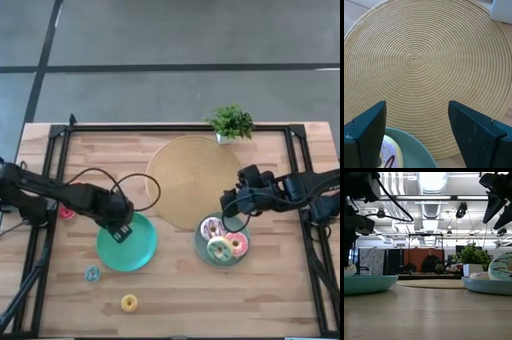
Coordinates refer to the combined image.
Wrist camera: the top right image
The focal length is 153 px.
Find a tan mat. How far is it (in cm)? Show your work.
Location: (420, 60)
Endpoints: (344, 36), (510, 101)
Span in pixels = sqrt((510 - 344)^2 + (101 - 36)^2) = 178 px
Physical span ≈ 36.2 cm
Depth = focal length * physical span / span in pixels = 153 * 36.2 / 178 = 31.1 cm
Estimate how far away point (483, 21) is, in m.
0.301
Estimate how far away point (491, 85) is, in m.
0.256
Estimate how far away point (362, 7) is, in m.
0.385
